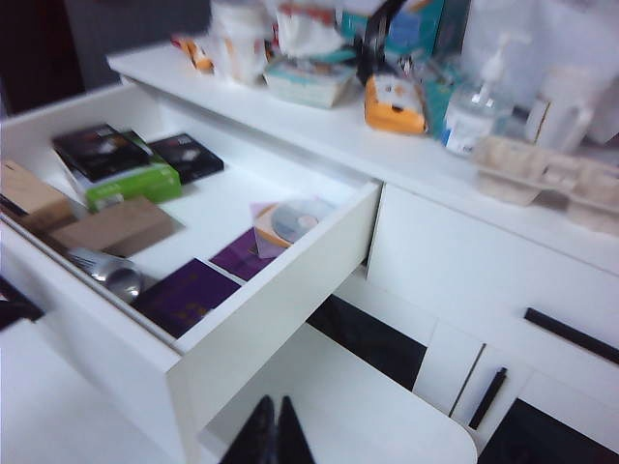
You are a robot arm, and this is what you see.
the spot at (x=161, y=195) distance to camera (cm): 75.2
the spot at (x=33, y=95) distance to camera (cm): 189.1
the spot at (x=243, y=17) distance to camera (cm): 71.0
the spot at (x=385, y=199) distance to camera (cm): 62.6
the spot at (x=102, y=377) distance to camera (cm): 50.7
